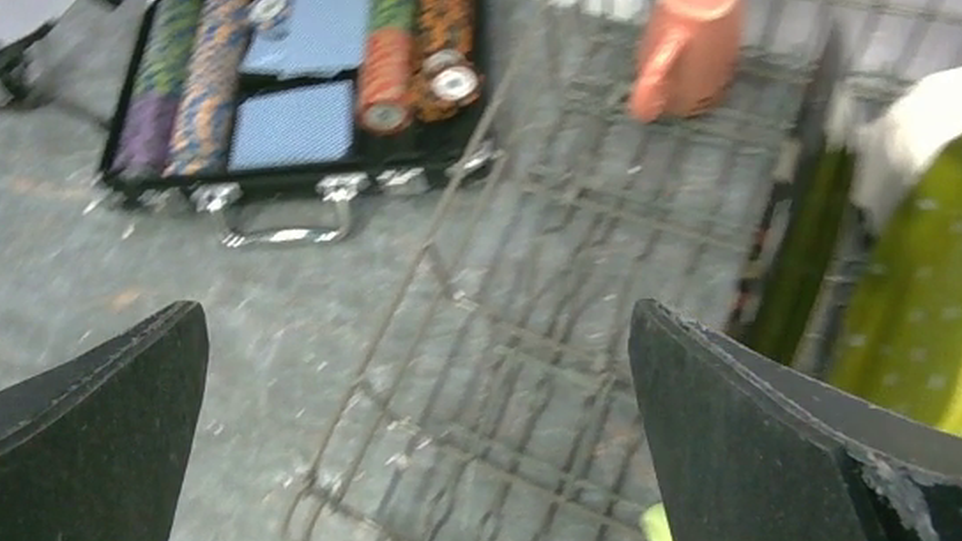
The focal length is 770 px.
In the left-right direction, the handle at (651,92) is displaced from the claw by 0.143 m right.
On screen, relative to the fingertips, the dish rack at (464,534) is lower.
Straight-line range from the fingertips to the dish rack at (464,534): 0.327 m.
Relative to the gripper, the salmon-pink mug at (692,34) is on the right.
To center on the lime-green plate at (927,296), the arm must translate right.
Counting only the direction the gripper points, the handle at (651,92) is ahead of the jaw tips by 0.288 m.
